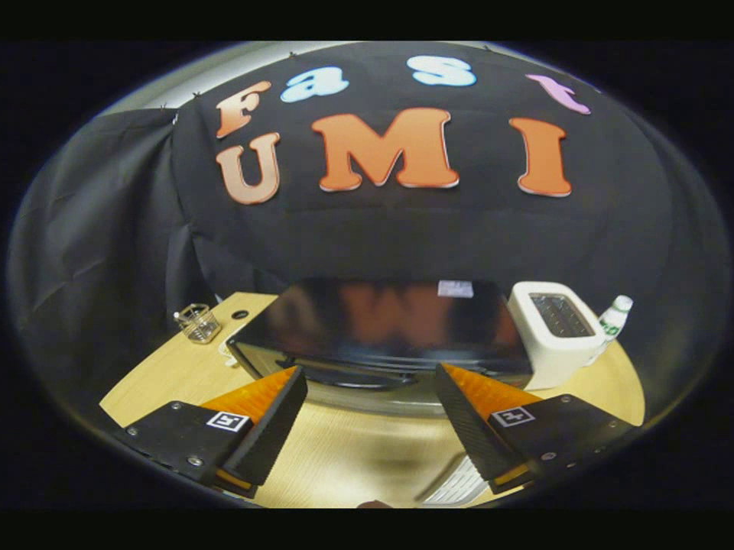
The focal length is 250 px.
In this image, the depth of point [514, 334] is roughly 251 millimetres.
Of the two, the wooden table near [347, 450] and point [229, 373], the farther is point [229, 373].
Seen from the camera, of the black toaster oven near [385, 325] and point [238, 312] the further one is point [238, 312].
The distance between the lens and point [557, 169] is 425 millimetres.
